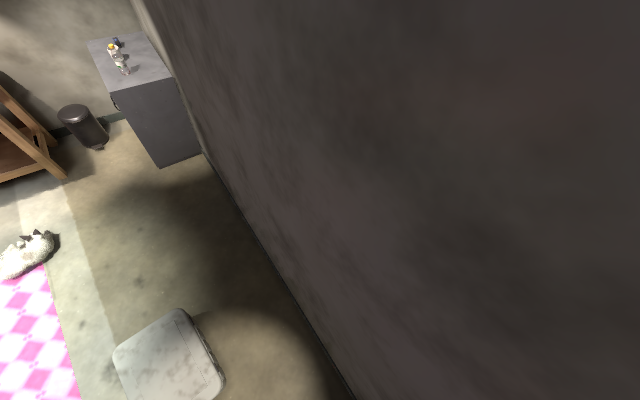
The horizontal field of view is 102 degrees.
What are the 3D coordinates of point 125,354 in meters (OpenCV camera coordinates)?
(-1.181, 0.938, 1.589)

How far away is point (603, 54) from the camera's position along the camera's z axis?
7.60 inches

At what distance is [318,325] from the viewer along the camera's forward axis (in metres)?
1.71

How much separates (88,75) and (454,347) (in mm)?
3483

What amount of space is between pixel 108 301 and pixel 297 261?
5.453 ft

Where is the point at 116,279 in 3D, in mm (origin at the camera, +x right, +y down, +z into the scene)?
(-1607, 628, 2067)

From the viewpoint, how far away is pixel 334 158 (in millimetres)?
583

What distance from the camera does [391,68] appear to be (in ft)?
1.16

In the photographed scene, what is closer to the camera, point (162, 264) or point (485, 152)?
point (485, 152)

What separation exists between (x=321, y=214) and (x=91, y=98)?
3.14 metres

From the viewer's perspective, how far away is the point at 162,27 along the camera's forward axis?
5.170ft

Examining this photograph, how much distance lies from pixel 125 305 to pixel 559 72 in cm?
258.9

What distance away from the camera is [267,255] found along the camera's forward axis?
2.21 meters

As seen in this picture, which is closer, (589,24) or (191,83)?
(589,24)

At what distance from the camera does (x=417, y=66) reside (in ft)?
1.05

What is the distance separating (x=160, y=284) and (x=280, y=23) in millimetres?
2216

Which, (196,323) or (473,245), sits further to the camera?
(196,323)

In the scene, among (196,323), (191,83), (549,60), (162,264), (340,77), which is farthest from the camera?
(162,264)

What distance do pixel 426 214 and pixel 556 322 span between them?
0.655 ft

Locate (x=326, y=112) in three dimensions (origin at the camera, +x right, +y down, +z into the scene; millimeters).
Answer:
(13, -176, 528)

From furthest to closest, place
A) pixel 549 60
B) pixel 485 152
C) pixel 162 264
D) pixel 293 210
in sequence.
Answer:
pixel 162 264
pixel 293 210
pixel 485 152
pixel 549 60

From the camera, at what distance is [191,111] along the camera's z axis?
2.17 m

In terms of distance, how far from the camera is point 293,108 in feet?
2.10
